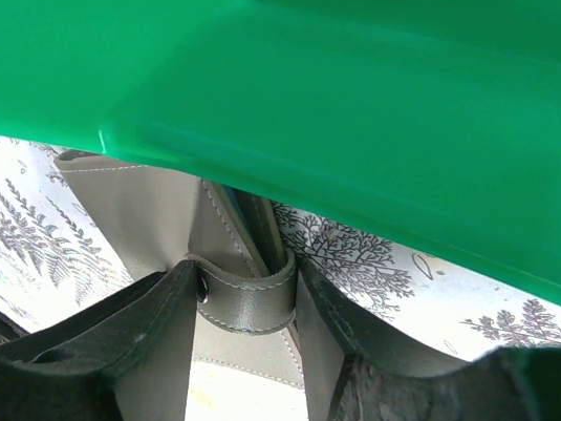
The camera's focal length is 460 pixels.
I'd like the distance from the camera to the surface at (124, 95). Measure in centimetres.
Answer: About 7.8 centimetres.
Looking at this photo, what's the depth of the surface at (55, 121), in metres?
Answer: Depth: 0.071 metres.
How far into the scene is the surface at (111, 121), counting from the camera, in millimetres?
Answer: Estimated at 74 millimetres.
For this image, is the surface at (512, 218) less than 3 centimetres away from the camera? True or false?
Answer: false
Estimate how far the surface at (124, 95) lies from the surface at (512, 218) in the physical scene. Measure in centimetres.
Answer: ~6.4 centimetres
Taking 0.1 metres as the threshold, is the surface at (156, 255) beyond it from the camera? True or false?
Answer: true
